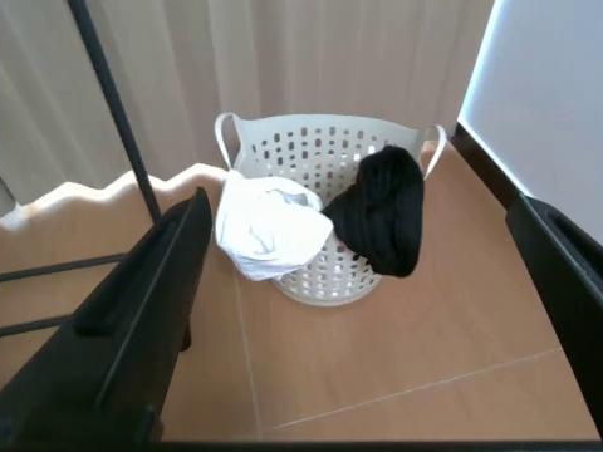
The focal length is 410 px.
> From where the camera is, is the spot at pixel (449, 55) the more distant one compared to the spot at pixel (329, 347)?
Yes
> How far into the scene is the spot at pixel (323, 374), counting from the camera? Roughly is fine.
862 millimetres
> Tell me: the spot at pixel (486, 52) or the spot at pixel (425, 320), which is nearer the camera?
The spot at pixel (425, 320)
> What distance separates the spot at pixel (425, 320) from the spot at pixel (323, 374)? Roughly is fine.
278 millimetres
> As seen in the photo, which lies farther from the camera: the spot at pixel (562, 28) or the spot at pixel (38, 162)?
The spot at pixel (38, 162)
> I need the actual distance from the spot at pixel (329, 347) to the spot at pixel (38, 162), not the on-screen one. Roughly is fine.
949 millimetres
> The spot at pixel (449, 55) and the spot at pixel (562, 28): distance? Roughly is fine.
334 millimetres
